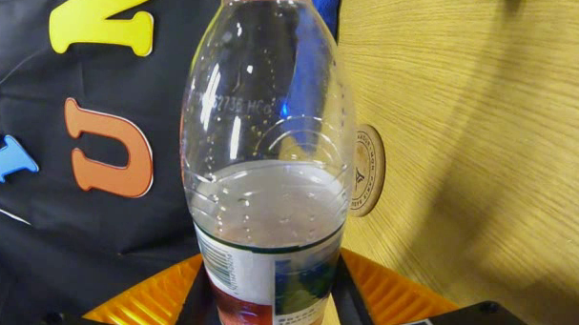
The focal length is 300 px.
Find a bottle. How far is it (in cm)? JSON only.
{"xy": [269, 119], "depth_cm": 8.5}
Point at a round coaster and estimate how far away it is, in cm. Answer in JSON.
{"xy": [371, 172], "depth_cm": 31.1}
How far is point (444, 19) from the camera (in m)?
0.21
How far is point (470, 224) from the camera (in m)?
0.16
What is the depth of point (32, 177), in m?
0.73
